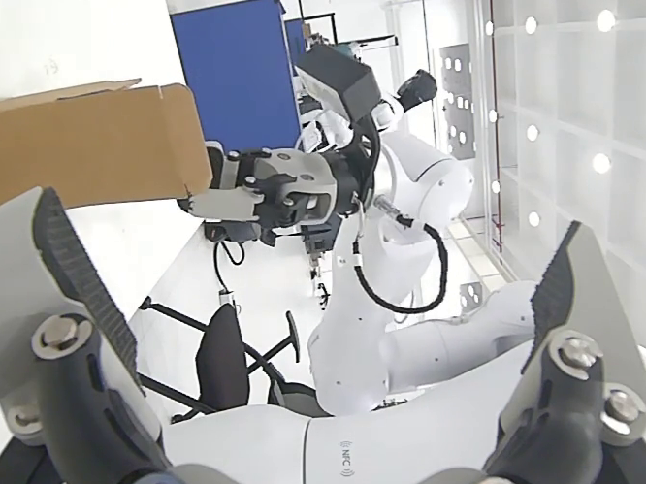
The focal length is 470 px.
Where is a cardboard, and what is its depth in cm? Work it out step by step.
Location: (104, 142)
Edge pixels: (78, 86), (87, 203)
Apparent size = √((87 - 78)² + (203 - 86)²) = 117 px
Real size ≈ 8.5 cm
Depth = focal length · real size / apparent size = 470 · 8.5 / 117 = 34.1 cm
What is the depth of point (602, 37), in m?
5.63
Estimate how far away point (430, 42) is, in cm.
684.3
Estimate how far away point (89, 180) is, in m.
0.34
